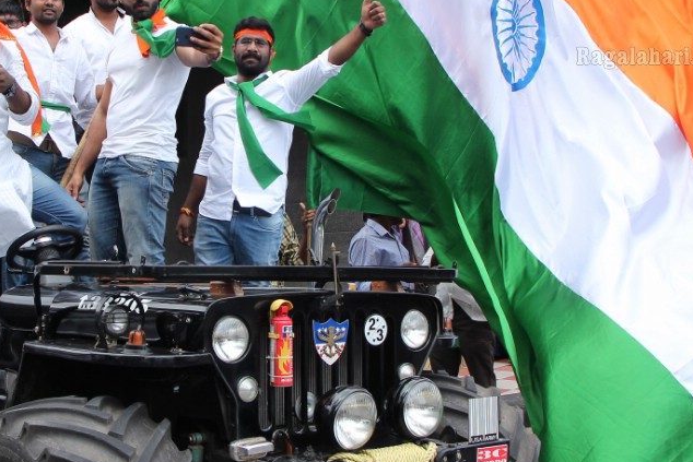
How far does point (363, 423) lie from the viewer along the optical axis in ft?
13.2

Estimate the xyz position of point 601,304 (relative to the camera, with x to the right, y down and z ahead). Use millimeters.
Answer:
(1125, 322, 5054)

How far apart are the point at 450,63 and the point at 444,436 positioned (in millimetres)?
2152

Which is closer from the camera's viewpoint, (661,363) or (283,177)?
(661,363)

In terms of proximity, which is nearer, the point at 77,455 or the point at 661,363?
the point at 77,455

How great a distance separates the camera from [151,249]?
6530 mm

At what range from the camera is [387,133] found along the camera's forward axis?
602 cm

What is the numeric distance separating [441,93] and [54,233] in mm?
2076

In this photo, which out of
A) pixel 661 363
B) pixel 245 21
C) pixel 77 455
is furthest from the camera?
pixel 245 21

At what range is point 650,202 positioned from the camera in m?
5.41

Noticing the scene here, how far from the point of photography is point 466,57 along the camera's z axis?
225 inches

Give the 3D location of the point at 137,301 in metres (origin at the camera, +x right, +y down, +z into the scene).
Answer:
(-0.75, 0.26, 3.98)

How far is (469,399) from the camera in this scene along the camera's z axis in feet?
14.3

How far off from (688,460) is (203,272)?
2.23 meters

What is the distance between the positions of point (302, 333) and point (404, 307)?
0.49m

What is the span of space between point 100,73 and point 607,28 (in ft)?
11.8

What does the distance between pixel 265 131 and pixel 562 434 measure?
2.25 meters

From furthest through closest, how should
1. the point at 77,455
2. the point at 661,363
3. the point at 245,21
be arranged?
the point at 245,21, the point at 661,363, the point at 77,455

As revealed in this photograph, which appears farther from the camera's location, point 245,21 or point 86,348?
point 245,21

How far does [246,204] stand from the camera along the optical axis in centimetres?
603

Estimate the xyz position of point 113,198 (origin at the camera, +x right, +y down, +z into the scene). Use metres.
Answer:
(-1.42, -0.20, 6.73)

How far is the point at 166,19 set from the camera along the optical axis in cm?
631

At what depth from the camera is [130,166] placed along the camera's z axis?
6541 mm
